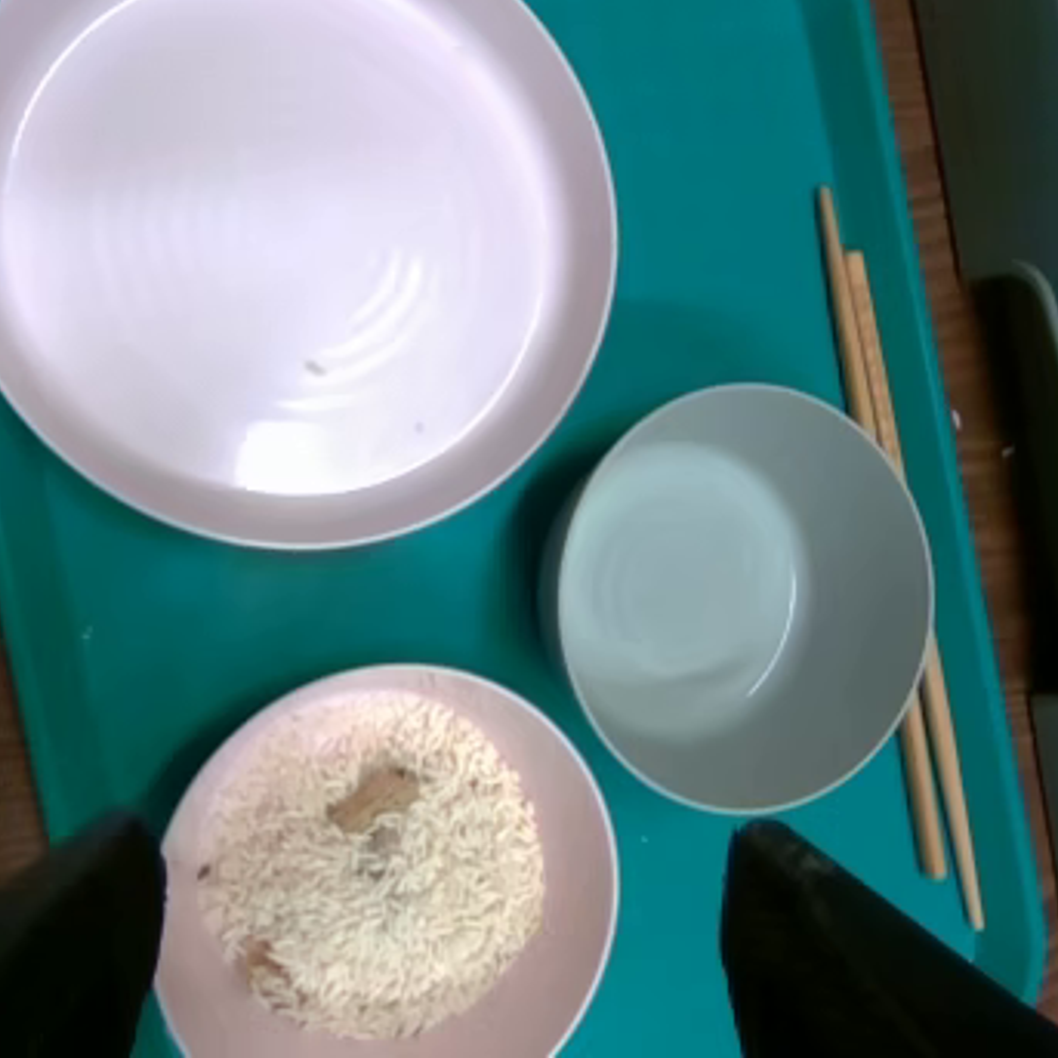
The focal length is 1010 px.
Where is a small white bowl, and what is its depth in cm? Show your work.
Position in the image: (735, 593)
Edge pixels: (605, 458), (886, 740)
Apparent size = √((886 − 605)² + (740 − 458)²) = 398 px
Actual size ≈ 11.6 cm
Distance from the camera = focal length × actual size / apparent size = 1010 × 11.6 / 398 = 29.4 cm
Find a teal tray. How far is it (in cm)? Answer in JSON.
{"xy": [168, 624], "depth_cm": 28.1}
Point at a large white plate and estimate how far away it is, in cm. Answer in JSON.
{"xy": [276, 198], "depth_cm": 29.1}
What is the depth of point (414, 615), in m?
0.300
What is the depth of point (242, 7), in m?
0.288
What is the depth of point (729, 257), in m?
0.333
